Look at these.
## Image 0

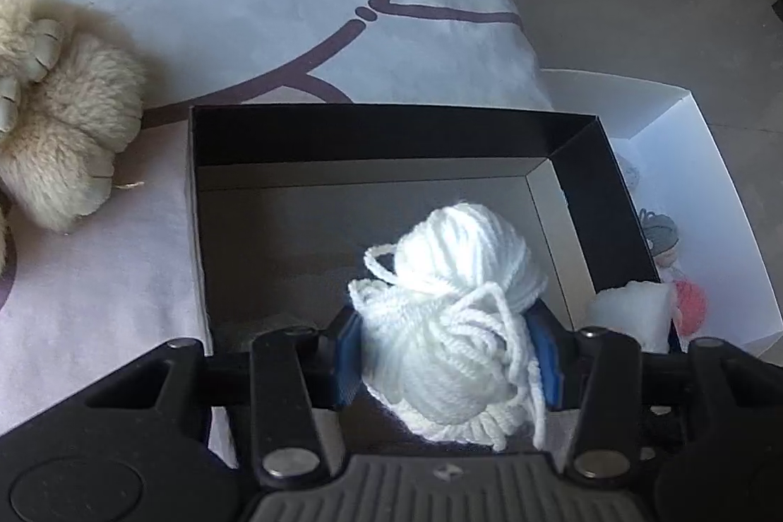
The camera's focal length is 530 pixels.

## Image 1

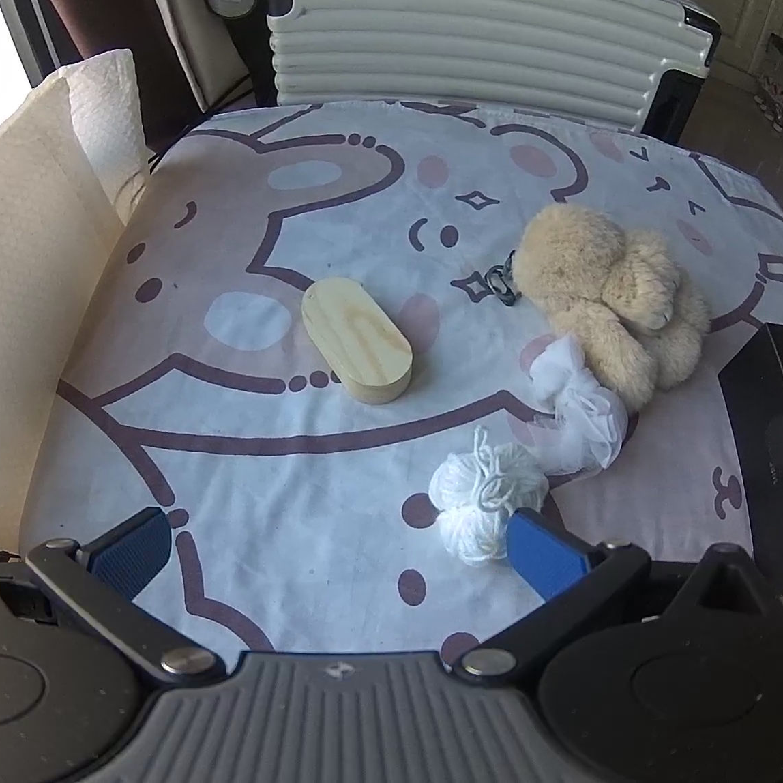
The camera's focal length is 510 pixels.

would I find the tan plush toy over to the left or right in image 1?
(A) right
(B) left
A
